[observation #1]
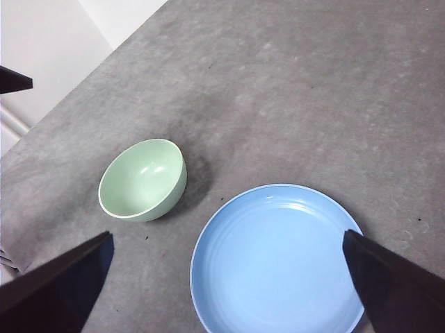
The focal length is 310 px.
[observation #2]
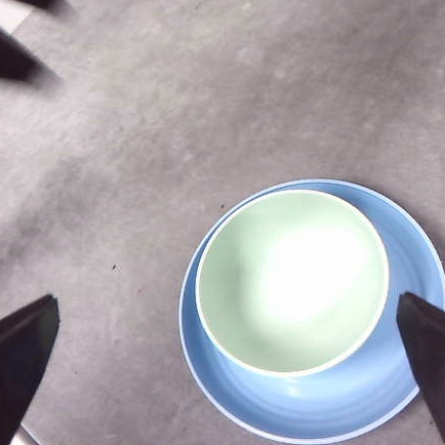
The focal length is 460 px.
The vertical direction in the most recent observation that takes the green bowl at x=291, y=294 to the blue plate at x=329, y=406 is down.
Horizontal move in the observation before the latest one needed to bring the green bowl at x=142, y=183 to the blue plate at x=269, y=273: right.
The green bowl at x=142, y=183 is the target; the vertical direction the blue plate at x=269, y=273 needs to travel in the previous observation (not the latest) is up.
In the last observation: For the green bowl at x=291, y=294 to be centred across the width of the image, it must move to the left.
